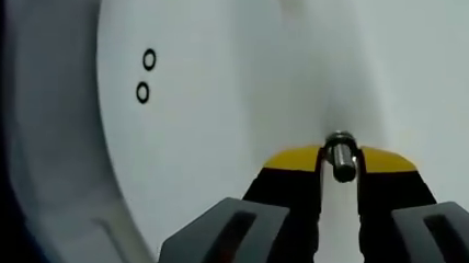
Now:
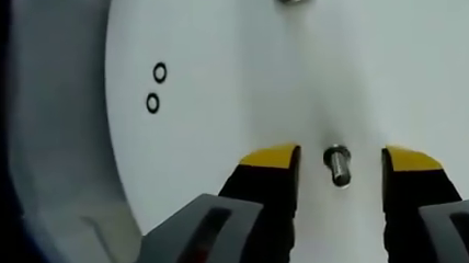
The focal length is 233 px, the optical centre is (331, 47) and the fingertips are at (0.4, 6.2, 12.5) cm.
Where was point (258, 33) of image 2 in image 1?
[251, 9]
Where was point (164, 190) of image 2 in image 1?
[161, 187]
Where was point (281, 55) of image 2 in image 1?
[276, 32]
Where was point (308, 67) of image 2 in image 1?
[306, 44]
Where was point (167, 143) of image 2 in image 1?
[159, 135]
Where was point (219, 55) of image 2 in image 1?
[211, 36]
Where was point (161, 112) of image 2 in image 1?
[152, 102]
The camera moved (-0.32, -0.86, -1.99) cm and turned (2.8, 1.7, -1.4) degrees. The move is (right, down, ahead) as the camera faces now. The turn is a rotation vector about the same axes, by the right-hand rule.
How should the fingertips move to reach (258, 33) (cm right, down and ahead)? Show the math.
Match in image 1: (251, 9)
Lens distortion: small
With the camera's turn undone = (251, 9) rotated by (-2.8, -1.7, 1.4) degrees = (245, 18)
Shift in y = 18 - 33 = -15 px
Pixels from centre = 18 - 47 = -29 px
Depth = (focal length × move down - pixels from centre × move ahead) / shift = (233 × (-0.86) - (-29) × (-1.99)) / (-15) = (-200.38 - 57.71) / (-15) = -258.09 / (-15) = 17.2 cm
Right of the camera ≈ -5.6 cm
Down from the camera ≈ -1.1 cm
Offset = (right, down, depth) - fingertips = (-5.6, -1.1, 17.2) - (0.4, 6.2, 12.5) = (-6.0, -7.3, 4.7) cm
Would closing now pinch that exact spot? no
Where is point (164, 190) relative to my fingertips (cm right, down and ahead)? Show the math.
Match in image 1: (161, 187)
Lens distortion: too large to triangulate
Depth ≈ 14.3 cm
Right of the camera ≈ -15.4 cm
Down from the camera ≈ 13.1 cm
Offset = (right, down, depth) - fingertips = (-15.4, 13.1, 14.3) - (0.4, 6.2, 12.5) = (-15.8, 6.9, 1.8) cm
Would closing now pinch that exact spot? no
